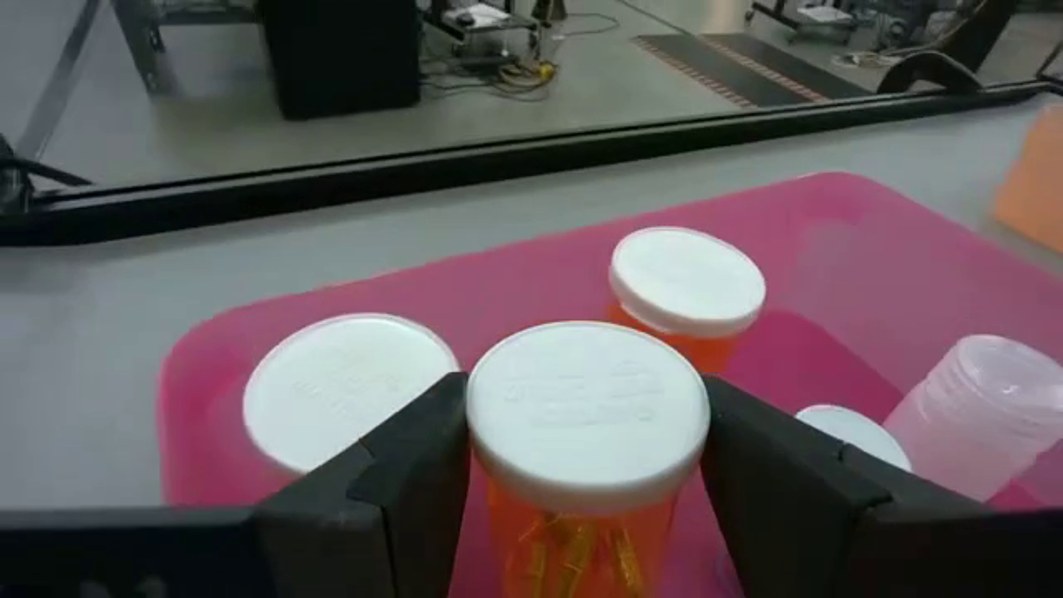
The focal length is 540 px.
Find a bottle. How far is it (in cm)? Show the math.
Pixel: (688, 284)
Edges: (615, 251), (748, 326)
Size in the image = √((748 − 615)² + (326 − 251)²) = 153 px
Real size ≈ 4.4 cm
Depth = focal length × real size ÷ size in the image = 540 × 4.4 ÷ 153 = 15.5 cm
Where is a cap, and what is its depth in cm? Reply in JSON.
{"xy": [588, 397], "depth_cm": 9.7}
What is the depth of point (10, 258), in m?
0.23
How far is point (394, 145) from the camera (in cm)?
217.2
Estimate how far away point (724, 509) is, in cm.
9.1
